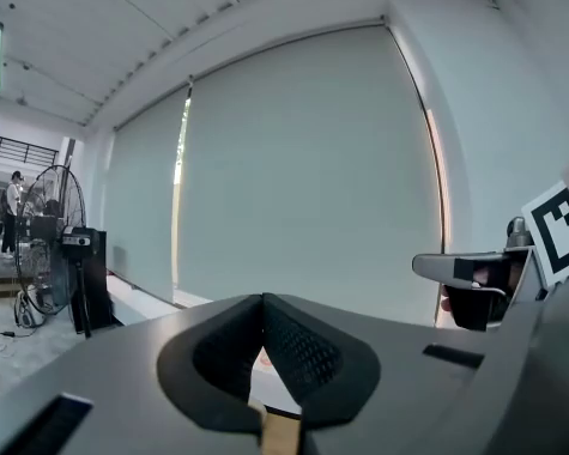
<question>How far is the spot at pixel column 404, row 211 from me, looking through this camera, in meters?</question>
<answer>Approximately 0.974 meters</answer>
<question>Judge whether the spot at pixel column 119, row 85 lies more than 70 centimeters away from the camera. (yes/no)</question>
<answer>Yes</answer>
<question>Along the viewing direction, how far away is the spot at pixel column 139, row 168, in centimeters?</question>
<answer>Approximately 178.2 centimeters</answer>
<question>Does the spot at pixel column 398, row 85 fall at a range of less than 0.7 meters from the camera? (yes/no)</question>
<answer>No</answer>
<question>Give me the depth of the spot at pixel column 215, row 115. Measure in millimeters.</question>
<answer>Approximately 1401 millimeters</answer>
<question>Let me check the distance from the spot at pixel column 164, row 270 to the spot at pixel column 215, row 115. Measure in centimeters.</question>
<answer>Approximately 158.8 centimeters</answer>
